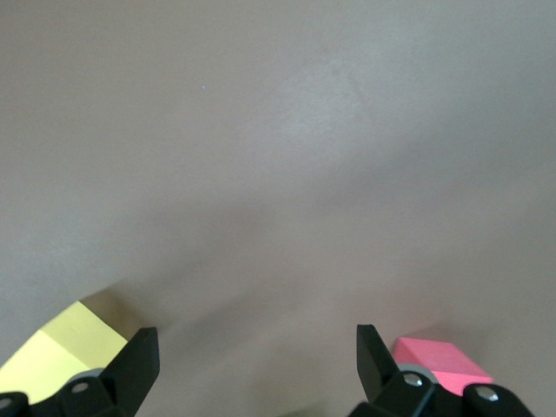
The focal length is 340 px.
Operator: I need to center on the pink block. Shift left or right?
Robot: Right!
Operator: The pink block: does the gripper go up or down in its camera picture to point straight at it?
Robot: Go down to aim at the pink block.
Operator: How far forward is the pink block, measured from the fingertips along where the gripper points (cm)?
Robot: Approximately 13.0 centimeters.
